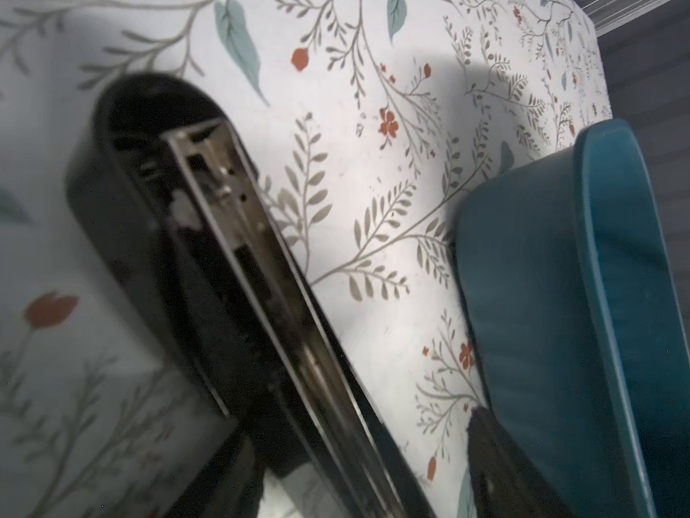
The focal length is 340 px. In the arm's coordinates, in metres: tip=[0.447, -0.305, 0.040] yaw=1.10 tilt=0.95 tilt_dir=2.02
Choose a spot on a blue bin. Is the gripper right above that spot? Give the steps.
Blue bin: pixel (561, 251)
Spot straight below the gripper: (316, 413)
Gap right in the picture ~ 0.069 m
Gap up in the picture ~ 0.050 m
Picture right, in the arm's axes = (cos(yaw), sin(yaw)) = (cos(1.10), sin(1.10)) = (0.454, 0.891)
Picture up, in the arm's axes = (-sin(yaw), cos(yaw)) = (-0.891, 0.454)
Move = gap right * picture right + gap up * picture up = 0.069 * (0.454, 0.891) + 0.050 * (-0.891, 0.454) = (-0.013, 0.084) m
Target = tip + move = (0.447, -0.305) + (-0.013, 0.084) = (0.434, -0.221) m
Distance to move = sqrt((-0.013)**2 + 0.084**2) = 0.085 m
Lined up (within 0.02 m)? 0.085 >= 0.02, so no
